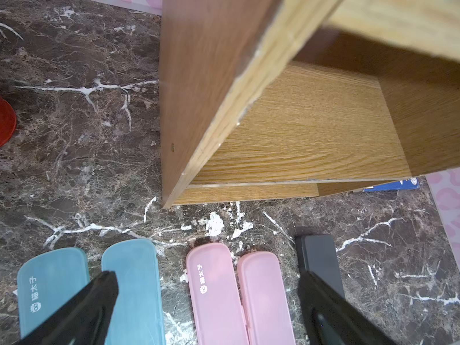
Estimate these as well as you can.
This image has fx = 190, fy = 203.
Prompt: How far apart sideways are the gripper tips and the teal case at x=53, y=276, and in what direction?
A: 199 mm left B: 199 mm right
Response: A: 199 mm left

Prompt: What about the pink case at x=218, y=310, within 300 mm of the jaw tips?
A: No B: Yes
Response: B: Yes

Prompt: By how much should the gripper move forward to bring its tips level with the teal case at x=53, y=276?
A: 104 mm B: 371 mm C: 196 mm
Response: A: 104 mm

